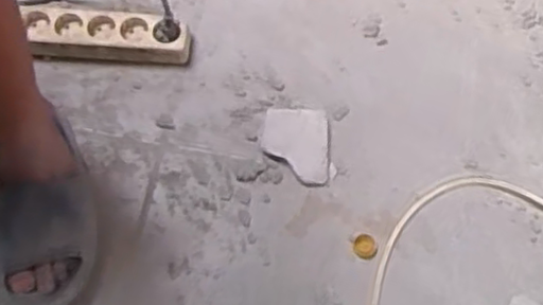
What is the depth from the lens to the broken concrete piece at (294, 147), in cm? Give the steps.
Opposite edges: (305, 108), (305, 186)
True size across the line of sight ~ 10.3 cm
Size in pixels = 186 - 108 = 78 px
Focal length ~ 730 px
Depth = focal length * true size / size in pixels = 730 * 10.3 / 78 = 96.4 cm
